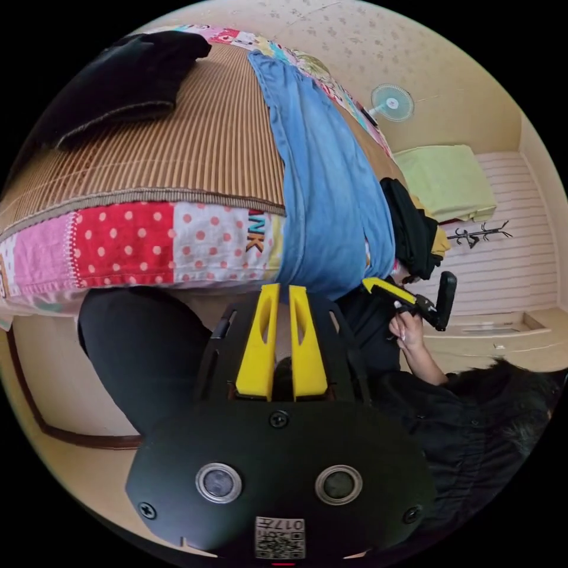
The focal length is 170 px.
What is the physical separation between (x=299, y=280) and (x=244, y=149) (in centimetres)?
22.6

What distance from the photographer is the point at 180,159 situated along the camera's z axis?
0.430 feet

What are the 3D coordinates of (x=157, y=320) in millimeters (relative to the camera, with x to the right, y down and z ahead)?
(-143, 33, 151)

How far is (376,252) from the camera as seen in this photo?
41.0cm

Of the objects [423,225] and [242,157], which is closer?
[242,157]

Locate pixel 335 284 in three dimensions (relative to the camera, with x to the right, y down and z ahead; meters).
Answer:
(0.106, -0.014, 0.353)

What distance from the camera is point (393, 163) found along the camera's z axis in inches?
33.81

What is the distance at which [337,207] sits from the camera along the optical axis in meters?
0.293

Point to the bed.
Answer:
(178, 153)

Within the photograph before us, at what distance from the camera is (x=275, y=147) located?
0.722ft

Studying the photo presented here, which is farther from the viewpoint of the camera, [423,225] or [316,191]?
[423,225]

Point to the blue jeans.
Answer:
[331, 194]

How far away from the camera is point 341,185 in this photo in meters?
0.306

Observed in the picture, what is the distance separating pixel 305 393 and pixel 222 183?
8.32 inches

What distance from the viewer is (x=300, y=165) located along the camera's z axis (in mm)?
244

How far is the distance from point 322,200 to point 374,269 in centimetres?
26.0

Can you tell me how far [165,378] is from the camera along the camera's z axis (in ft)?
0.390

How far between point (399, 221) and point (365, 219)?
227 mm

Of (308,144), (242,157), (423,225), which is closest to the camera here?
(242,157)
